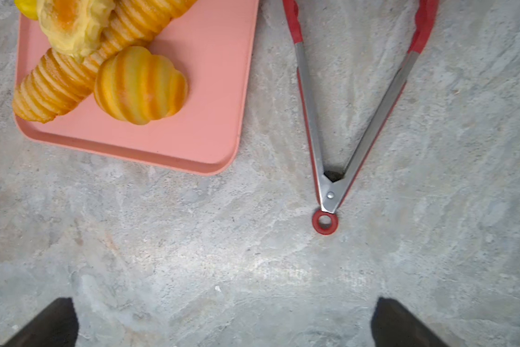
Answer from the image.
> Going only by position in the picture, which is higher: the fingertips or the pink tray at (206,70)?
the pink tray at (206,70)
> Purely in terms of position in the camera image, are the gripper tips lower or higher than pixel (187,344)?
higher
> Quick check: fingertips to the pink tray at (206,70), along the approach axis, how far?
about 24.5 cm
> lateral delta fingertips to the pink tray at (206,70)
2.0 cm left
